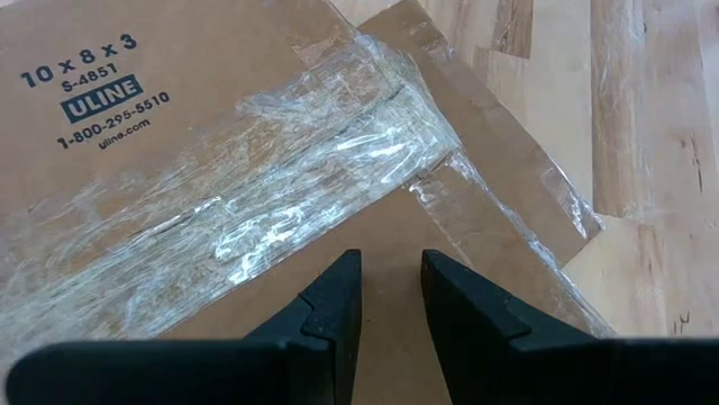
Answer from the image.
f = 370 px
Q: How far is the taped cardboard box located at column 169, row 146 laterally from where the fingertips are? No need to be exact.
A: left 7 cm
